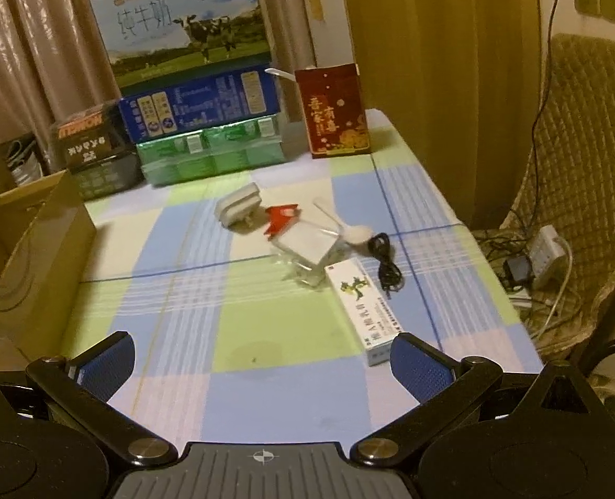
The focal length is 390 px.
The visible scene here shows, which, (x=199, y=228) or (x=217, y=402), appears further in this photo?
(x=199, y=228)

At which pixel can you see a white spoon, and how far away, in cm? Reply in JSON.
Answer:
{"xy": [350, 228], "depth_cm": 50.9}

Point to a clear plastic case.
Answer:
(309, 254)

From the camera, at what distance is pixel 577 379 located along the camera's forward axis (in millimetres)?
73

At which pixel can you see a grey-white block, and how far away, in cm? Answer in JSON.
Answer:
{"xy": [239, 203], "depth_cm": 52.9}

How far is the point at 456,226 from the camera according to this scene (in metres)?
0.494

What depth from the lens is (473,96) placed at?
0.851m

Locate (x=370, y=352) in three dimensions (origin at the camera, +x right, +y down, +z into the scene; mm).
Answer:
(57, 91, 338)

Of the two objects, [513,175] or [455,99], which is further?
[513,175]

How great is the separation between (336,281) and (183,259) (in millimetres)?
234

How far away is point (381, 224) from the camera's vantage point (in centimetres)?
52.0

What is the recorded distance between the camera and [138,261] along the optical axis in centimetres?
53.8

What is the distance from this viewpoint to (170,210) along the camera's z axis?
64.2 cm

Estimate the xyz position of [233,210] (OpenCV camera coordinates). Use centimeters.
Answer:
(-10.1, -5.3, 52.5)

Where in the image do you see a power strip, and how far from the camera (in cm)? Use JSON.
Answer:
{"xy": [549, 252], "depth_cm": 68.8}

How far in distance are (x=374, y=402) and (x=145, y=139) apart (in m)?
0.596

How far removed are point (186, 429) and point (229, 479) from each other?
31.3 centimetres

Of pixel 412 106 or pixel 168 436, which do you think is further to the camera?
pixel 412 106

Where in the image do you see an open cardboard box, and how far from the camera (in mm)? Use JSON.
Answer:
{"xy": [18, 246], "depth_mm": 366}

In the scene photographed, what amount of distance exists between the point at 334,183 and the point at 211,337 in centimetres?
32.8

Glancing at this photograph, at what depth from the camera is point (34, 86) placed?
1.374 m

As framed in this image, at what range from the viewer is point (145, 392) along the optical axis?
1.163 feet

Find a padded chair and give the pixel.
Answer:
(599, 173)
